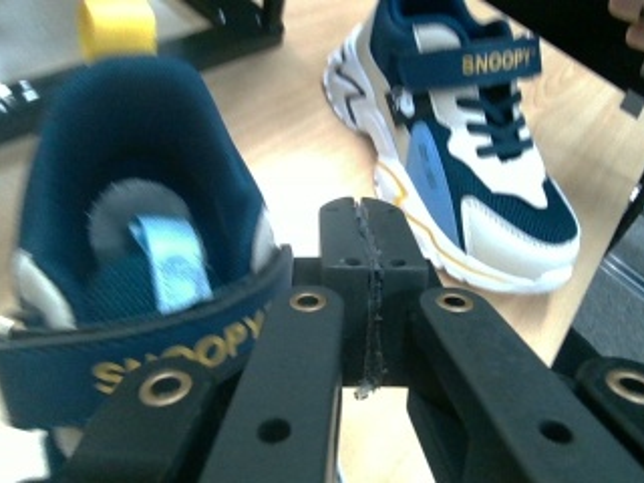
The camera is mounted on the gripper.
Q: Tell which is farther away: point [63, 355] or point [492, 331].
A: Point [63, 355]
Q: Could you tell me how far apart point [618, 333] and point [63, 355] really are?
A: About 1.359 metres
Q: How far is point [524, 375] from me, looking through this camera?
A: About 0.059 metres
Q: Is point [5, 353] more in the foreground than point [618, 333]? Return a boolean.
A: True
